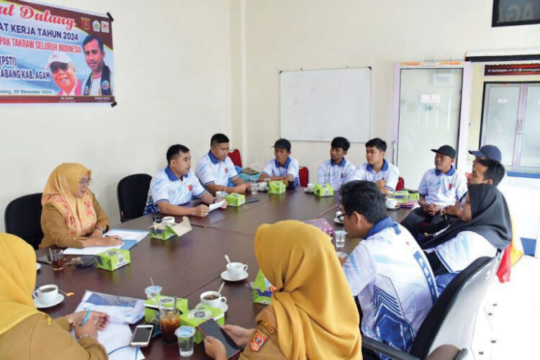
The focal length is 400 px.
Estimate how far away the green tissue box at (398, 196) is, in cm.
347.9
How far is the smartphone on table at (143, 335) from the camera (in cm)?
141.7
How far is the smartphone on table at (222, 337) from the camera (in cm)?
141.4
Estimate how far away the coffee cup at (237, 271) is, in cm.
194.0
